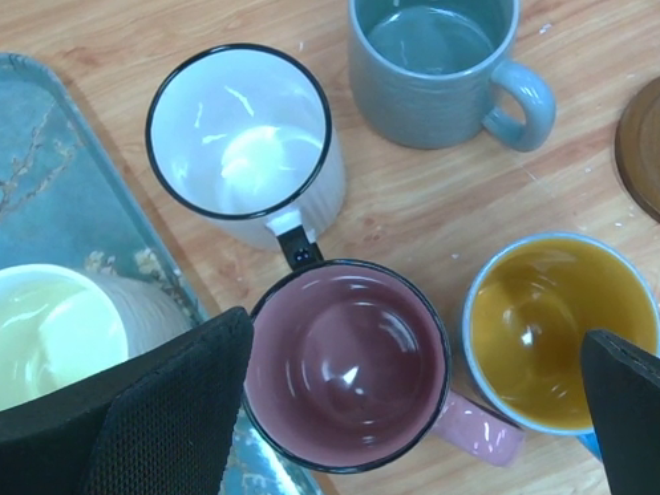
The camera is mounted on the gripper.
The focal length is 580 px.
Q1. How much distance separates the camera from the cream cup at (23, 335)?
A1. 33.4 cm

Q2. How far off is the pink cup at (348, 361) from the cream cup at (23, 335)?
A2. 17.6 cm

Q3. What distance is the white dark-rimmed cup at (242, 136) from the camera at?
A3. 34.3 cm

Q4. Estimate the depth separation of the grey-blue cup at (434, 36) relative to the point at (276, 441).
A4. 14.4 cm

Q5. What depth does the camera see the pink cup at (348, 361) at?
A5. 33.9 cm

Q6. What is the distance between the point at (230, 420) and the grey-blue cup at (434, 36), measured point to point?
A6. 31.1 cm

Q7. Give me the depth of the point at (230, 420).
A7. 13.9 cm

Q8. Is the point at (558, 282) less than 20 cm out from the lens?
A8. No

